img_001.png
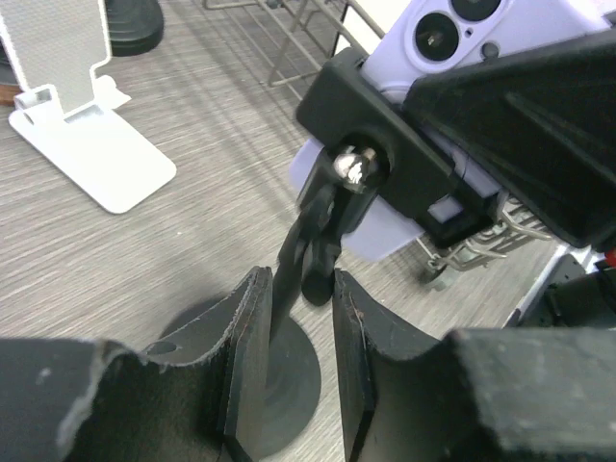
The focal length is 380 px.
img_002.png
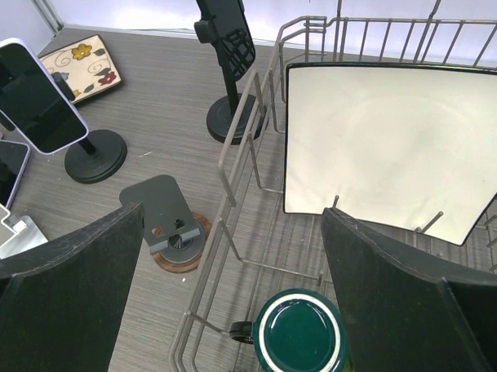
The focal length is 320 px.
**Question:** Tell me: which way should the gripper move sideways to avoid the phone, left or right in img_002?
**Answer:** right

